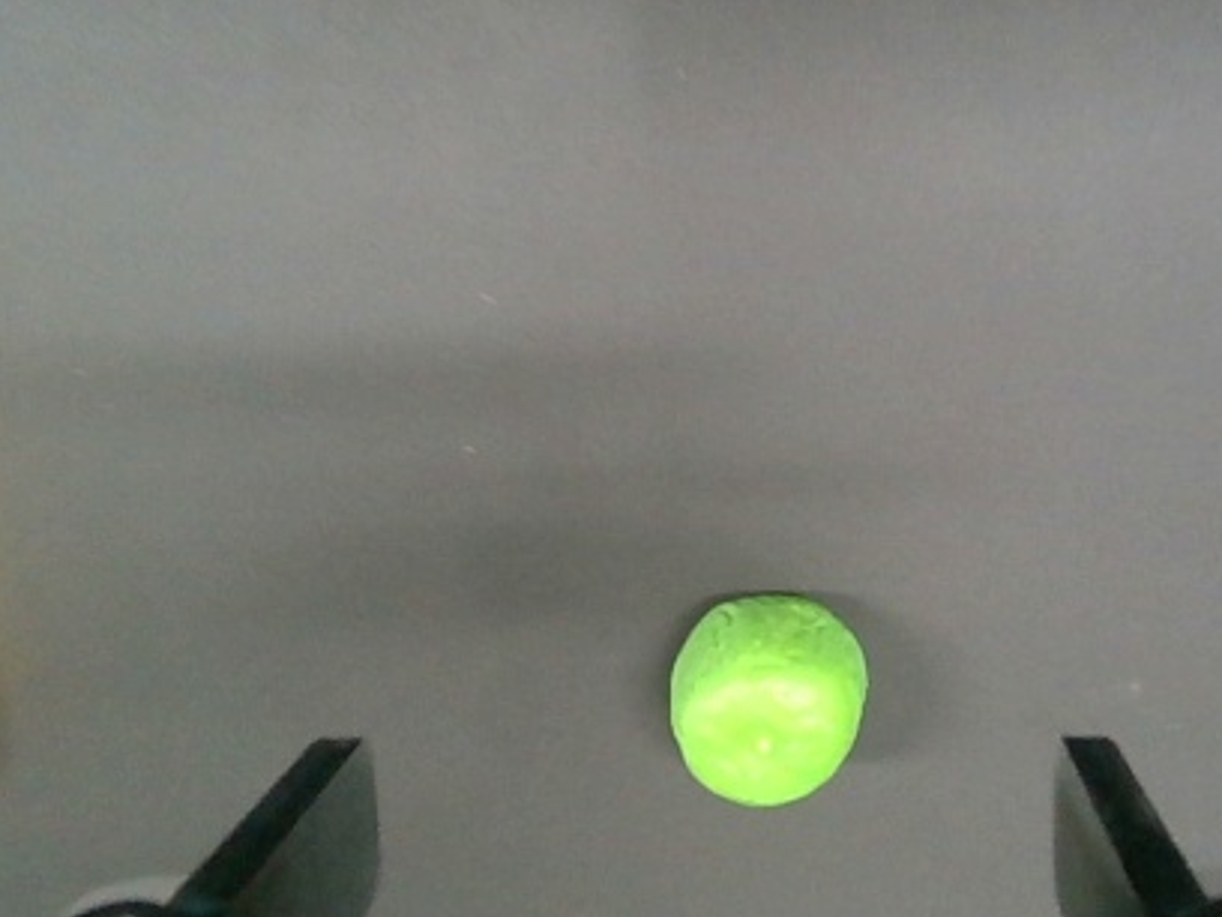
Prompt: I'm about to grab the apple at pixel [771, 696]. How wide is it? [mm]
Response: about 74 mm

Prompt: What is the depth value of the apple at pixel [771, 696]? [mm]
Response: about 420 mm

